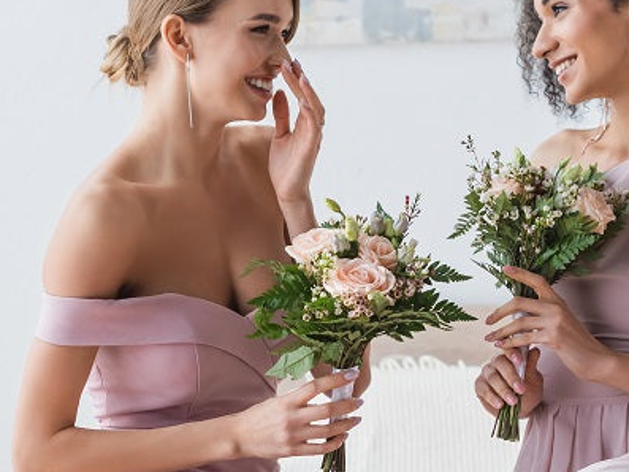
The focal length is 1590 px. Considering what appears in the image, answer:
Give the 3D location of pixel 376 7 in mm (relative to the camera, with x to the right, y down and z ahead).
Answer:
(125, -473, 3360)

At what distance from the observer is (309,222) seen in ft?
6.80

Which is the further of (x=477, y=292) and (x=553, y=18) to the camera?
(x=477, y=292)

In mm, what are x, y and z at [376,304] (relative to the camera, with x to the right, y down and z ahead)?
(68, 77, 1777)

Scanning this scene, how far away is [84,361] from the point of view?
187 centimetres

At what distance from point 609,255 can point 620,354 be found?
0.49 ft

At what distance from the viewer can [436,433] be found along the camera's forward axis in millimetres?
3014

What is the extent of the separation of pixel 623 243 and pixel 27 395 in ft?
2.48

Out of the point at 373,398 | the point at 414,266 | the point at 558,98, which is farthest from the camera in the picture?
the point at 373,398

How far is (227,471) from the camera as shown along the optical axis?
6.34ft

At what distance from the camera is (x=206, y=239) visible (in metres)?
1.98

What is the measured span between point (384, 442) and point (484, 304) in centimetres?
46

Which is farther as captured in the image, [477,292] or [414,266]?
[477,292]

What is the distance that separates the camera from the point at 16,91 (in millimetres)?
3333

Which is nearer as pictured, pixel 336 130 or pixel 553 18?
pixel 553 18

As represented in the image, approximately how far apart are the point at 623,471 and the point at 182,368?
0.52 metres

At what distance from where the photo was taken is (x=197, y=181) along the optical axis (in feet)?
6.62

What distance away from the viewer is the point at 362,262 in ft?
5.85

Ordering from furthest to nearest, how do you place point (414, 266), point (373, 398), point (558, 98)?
1. point (373, 398)
2. point (558, 98)
3. point (414, 266)

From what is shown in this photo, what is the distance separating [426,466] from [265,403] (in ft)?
4.10

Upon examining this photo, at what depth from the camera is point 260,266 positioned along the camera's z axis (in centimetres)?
199

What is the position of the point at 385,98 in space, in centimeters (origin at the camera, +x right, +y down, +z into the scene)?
(15, -28, 337)

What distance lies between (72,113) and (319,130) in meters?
1.41
